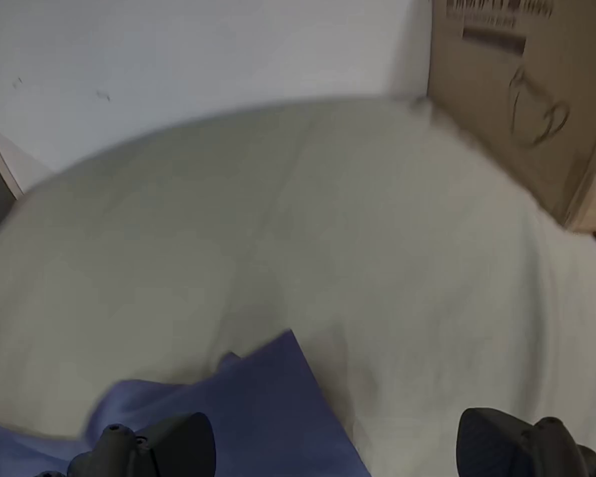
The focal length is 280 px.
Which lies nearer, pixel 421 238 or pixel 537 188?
pixel 421 238

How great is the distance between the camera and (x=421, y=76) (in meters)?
0.69

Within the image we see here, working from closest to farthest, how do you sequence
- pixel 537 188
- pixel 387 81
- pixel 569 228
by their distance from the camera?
1. pixel 569 228
2. pixel 537 188
3. pixel 387 81

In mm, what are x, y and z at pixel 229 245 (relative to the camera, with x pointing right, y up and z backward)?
(-72, -6, -298)

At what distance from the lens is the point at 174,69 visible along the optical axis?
667 millimetres

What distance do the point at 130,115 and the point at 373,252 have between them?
2.776 feet

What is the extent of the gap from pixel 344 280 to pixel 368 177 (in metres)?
0.18

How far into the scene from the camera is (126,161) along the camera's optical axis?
602 mm

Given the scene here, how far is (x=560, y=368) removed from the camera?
0.464 feet

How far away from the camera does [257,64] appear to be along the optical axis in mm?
678

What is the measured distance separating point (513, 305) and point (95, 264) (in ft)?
1.55

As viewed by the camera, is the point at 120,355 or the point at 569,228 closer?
the point at 120,355

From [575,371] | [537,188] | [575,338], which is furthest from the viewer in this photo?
[537,188]

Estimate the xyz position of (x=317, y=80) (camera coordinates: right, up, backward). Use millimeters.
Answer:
(41, 432, -710)

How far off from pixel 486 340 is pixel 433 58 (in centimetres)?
75.0

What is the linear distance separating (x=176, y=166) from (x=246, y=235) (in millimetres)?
285

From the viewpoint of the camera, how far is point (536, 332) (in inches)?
6.70

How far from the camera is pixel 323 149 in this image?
1.478 ft

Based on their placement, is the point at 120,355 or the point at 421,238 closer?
the point at 120,355

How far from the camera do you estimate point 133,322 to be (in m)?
0.24

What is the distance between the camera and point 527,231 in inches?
10.32

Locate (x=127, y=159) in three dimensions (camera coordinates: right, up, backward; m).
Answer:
(-0.413, 0.205, -0.611)

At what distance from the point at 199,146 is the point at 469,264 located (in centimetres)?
52.2
